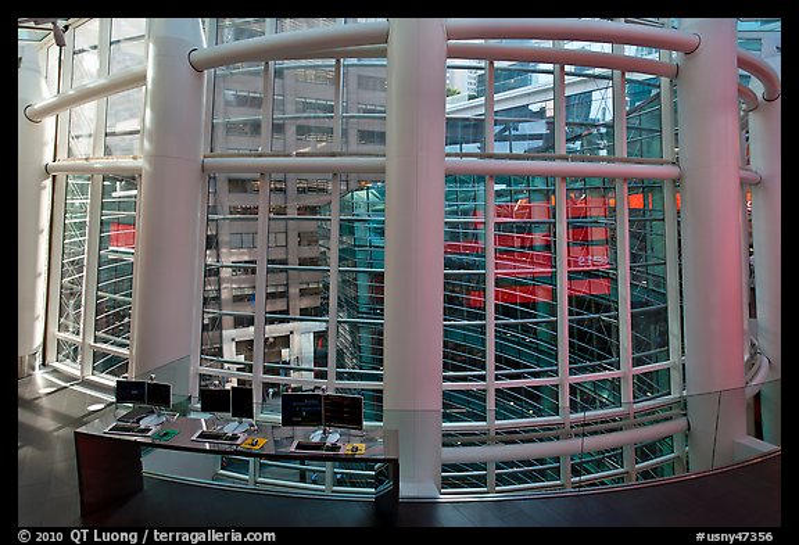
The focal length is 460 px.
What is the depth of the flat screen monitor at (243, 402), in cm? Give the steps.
Edges: (242, 385), (242, 418)
Physical size ≈ 39.2 cm
Size in pixels = 418 − 385 = 33 px
Distance from the camera = focal length × physical size ÷ size in pixels = 460 × 39.2 ÷ 33 = 546.4 cm
